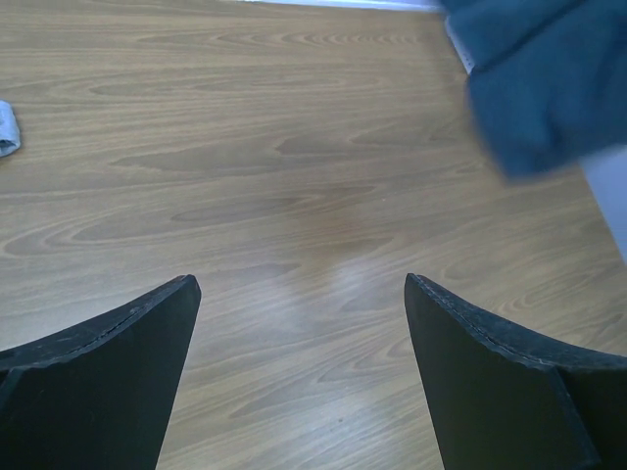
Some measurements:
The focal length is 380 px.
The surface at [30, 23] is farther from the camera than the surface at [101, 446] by 34.7 centimetres.
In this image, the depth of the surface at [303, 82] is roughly 53.0 centimetres.
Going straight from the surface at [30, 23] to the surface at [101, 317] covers 50.1 centimetres.
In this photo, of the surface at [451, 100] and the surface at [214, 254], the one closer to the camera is the surface at [214, 254].
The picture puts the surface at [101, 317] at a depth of 9.9 centimetres.
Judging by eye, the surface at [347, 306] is 45.4 centimetres from the camera.
